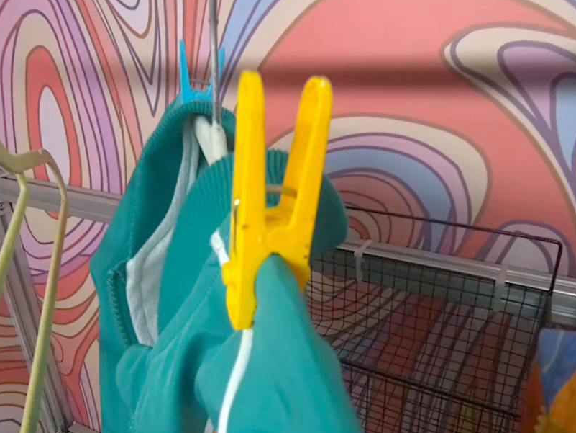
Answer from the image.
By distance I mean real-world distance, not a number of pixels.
Please give distance of the spot at pixel (84, 253) from the spot at pixel (83, 207). -> The estimated distance from the spot at pixel (83, 207) to the spot at pixel (84, 253) is 10.3 cm.
Please give distance of the spot at pixel (75, 265) from the spot at pixel (460, 280). -> The estimated distance from the spot at pixel (460, 280) to the spot at pixel (75, 265) is 59.3 cm.
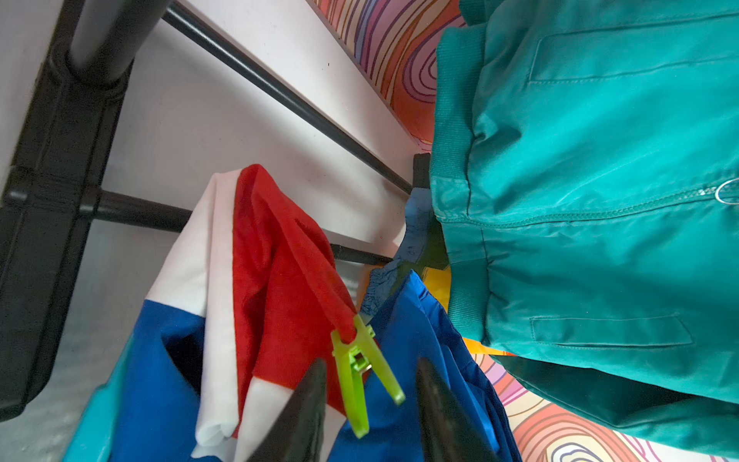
Please give distance of the spot at pixel (535, 73) from the spot at pixel (522, 335). -> The estimated distance from the spot at pixel (522, 335) to the spot at pixel (535, 73) is 20.8 cm.
Please give distance of the spot at pixel (77, 270) from the spot at pixel (174, 34). -> The estimated distance from the spot at pixel (174, 34) to the spot at pixel (77, 270) is 20.3 cm.
